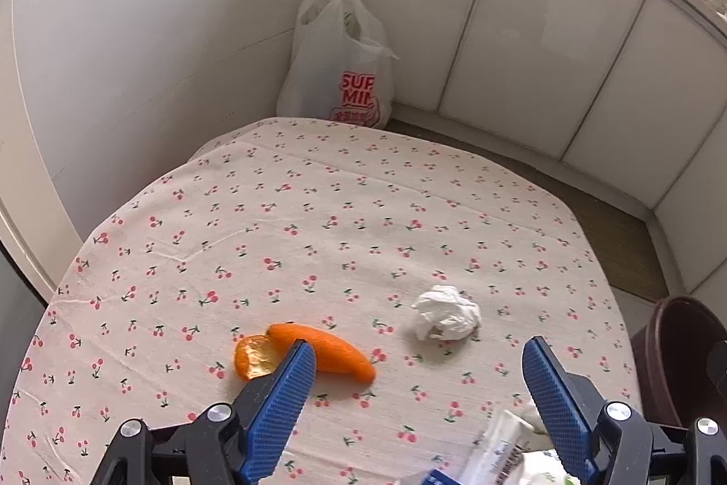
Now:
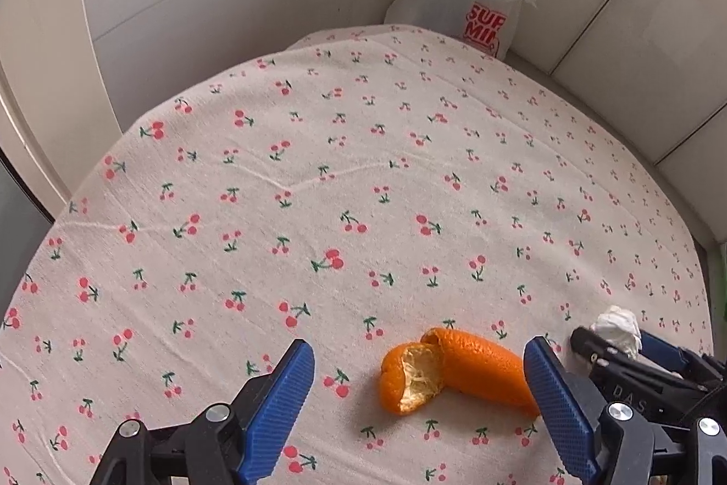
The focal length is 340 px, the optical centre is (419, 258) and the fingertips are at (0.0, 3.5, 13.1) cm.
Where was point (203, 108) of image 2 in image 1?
[129, 219]
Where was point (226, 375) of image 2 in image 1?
[154, 374]
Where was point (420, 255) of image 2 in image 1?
[266, 284]
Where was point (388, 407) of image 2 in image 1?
[242, 378]
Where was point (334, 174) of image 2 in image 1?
[211, 245]
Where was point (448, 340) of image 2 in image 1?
[278, 332]
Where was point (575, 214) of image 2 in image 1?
[403, 226]
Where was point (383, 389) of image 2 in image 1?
[237, 367]
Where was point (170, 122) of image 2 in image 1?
[111, 232]
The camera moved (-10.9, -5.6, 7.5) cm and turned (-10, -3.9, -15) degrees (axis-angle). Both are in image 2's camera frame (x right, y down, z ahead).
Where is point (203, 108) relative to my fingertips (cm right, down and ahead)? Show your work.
Same point in image 1: (129, 219)
Lens distortion: too large to triangulate
Depth by eye ~ 17.8 cm
Right of the camera ~ -14.6 cm
Down from the camera ~ -10.1 cm
Offset = (right, down, depth) - fingertips = (-14.6, -10.1, 17.8) - (0.0, 3.5, 13.1) = (-14.6, -13.6, 4.7) cm
Would the fingertips close on that exact spot? no
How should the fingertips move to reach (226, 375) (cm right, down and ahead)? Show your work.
Same point in image 1: (154, 374)
Lens distortion: significant, but it mostly cancels in the depth
Corrected for the turn = (154, 374) rotated by (10, 3.9, 15) degrees = (183, 244)
Disparity in y = 244 - 375 = -131 px
Pixels from centre = 244 - 258 = -14 px
Depth = (focal length * move down - pixels from centre * move ahead) / disparity = (340 * (-5.6) - (-14) * 7.5) / (-131) = (-1904 - (-105)) / (-131) = -1799 / (-131) = 13.7 cm
Right of the camera ~ -9.3 cm
Down from the camera ~ 5.6 cm
Offset = (right, down, depth) - fingertips = (-9.3, 5.6, 13.7) - (0.0, 3.5, 13.1) = (-9.3, 2.1, 0.6) cm
Would the fingertips close on that exact spot? no
